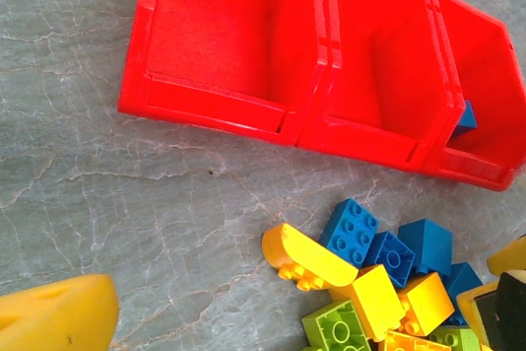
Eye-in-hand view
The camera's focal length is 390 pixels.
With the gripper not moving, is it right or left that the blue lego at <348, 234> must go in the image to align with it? Left
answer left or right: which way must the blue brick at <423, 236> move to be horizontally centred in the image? Left
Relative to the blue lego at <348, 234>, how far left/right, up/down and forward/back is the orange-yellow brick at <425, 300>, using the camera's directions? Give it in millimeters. Right by 56 millimetres, down by 48 millimetres and back by 4 millimetres
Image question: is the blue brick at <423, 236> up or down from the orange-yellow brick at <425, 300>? Up
